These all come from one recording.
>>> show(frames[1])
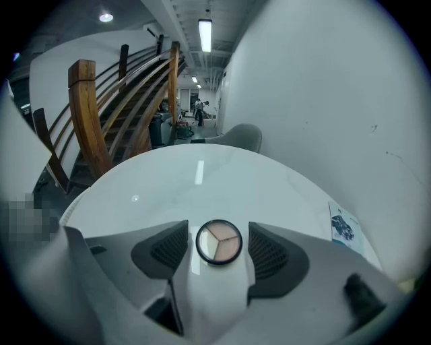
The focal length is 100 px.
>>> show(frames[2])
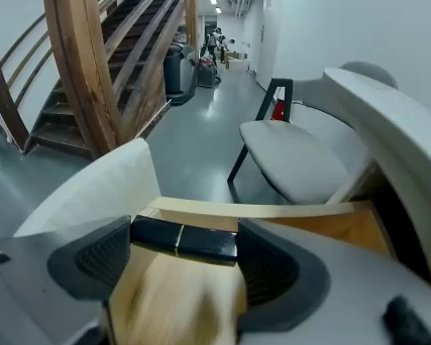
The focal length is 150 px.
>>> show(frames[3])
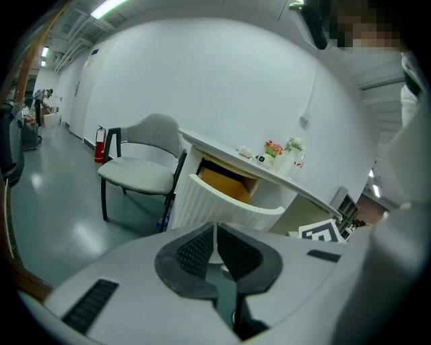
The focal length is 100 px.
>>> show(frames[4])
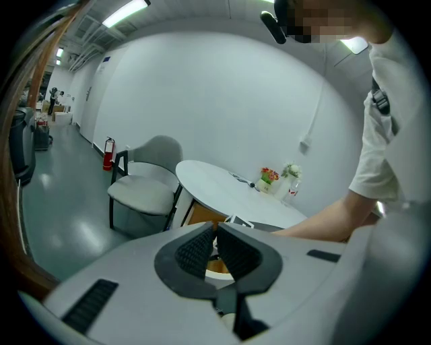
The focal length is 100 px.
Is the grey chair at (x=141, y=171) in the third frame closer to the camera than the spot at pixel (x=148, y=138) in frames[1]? Yes.
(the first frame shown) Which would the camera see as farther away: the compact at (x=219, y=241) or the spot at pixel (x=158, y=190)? The spot at pixel (x=158, y=190).
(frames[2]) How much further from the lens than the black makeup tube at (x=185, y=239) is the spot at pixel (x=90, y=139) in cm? 45.6 cm.
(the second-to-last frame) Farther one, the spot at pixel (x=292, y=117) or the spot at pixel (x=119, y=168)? The spot at pixel (x=292, y=117).
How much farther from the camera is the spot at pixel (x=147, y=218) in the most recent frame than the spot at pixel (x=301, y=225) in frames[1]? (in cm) 74.0 cm.
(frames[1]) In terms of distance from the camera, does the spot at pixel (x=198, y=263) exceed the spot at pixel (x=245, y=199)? No.
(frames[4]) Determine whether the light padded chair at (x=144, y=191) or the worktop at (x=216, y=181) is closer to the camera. The worktop.
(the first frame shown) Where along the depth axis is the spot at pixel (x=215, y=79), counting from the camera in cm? 302.3 cm.
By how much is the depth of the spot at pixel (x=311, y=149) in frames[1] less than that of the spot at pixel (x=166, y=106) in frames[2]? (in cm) 121.9 cm.
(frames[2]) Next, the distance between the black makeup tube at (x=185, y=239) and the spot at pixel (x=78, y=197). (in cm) 7.7 cm.
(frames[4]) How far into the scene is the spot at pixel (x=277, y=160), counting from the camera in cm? 81.0 cm.
